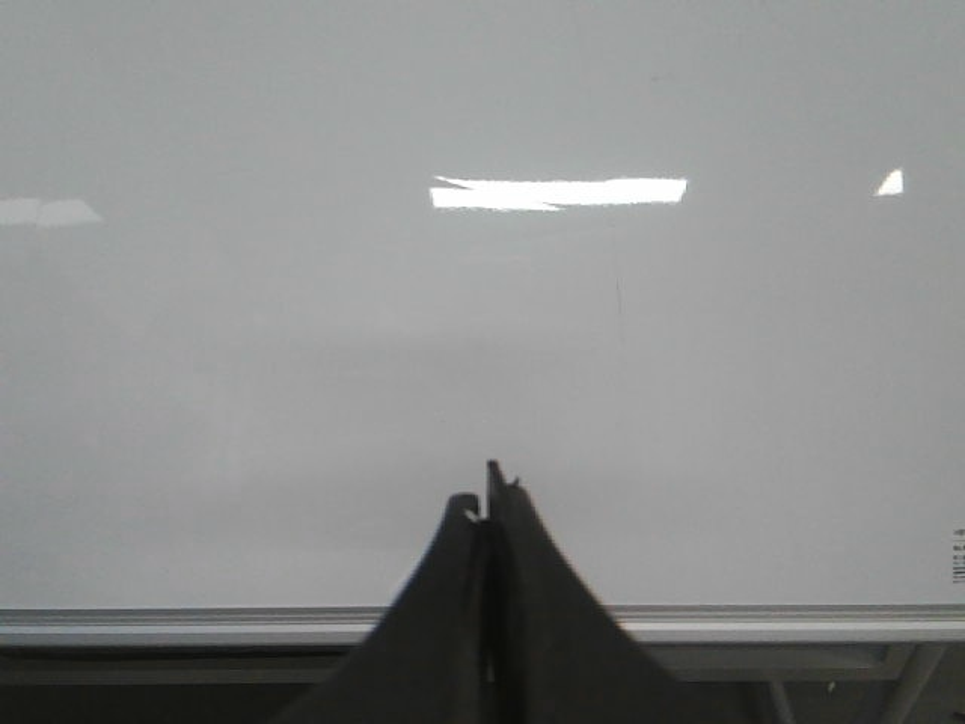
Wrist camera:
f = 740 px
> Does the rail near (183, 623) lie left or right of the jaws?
left
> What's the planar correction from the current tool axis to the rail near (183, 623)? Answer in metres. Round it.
0.15 metres left and 0.20 metres down
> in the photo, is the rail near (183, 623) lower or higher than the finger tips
lower
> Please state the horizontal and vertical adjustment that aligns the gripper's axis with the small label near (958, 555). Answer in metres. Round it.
0.22 metres right and 0.15 metres down
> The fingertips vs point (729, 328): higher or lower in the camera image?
lower
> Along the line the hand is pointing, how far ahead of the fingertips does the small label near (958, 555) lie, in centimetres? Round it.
about 20 centimetres
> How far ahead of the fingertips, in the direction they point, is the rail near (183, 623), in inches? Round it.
about 8 inches
